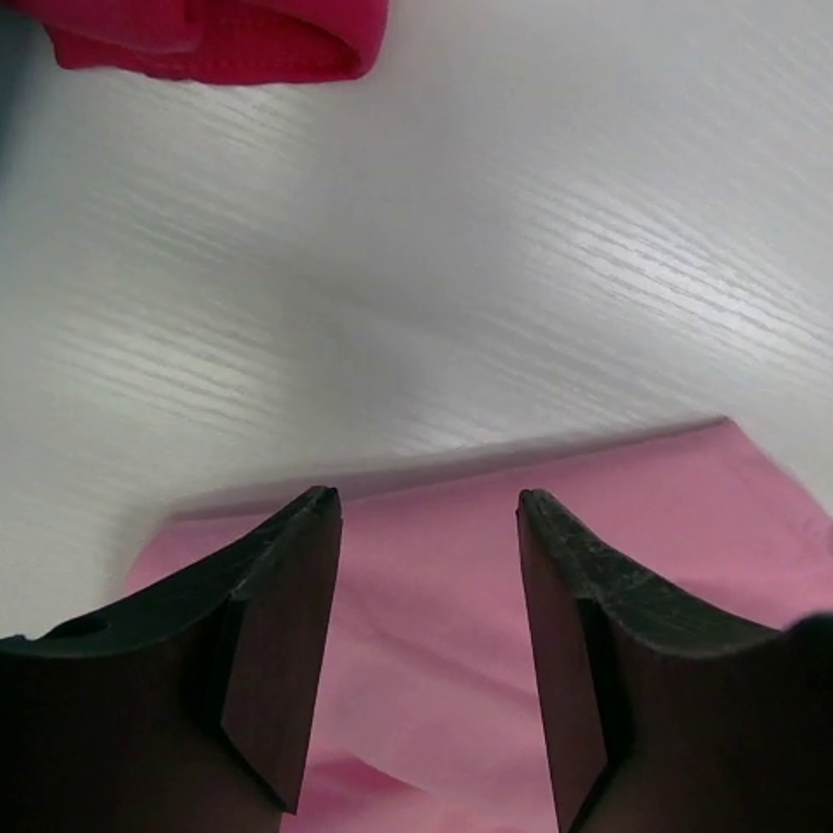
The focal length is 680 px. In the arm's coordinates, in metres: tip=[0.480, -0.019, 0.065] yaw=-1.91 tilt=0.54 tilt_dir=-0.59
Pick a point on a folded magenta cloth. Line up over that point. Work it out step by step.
Folded magenta cloth: pixel (224, 35)
Where the gripper would land: (410, 427)
Error right in the image ≈ -0.036 m
Error up in the image ≈ 0.094 m
Image right, in the arm's axes = (cos(yaw), sin(yaw)) = (cos(-1.91), sin(-1.91)) = (-0.333, -0.943)
Image up, in the arm's axes = (-sin(yaw), cos(yaw)) = (0.943, -0.333)
Move = error right * image right + error up * image up = -0.036 * (-0.333, -0.943) + 0.094 * (0.943, -0.333) = (0.101, 0.003) m
Target = tip + move = (0.480, -0.019) + (0.101, 0.003) = (0.581, -0.016) m
Distance to move = sqrt(0.101^2 + 0.003^2) = 0.101 m
Lined up already (within 0.02 m)? 0.101 >= 0.02, so no
